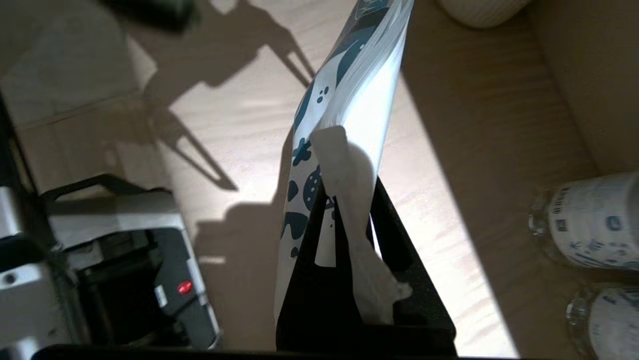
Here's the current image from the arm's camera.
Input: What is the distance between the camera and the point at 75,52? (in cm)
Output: 104.9
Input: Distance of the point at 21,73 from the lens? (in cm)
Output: 102.3
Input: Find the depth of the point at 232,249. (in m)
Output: 0.233
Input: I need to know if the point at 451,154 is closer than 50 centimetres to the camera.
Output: Yep.
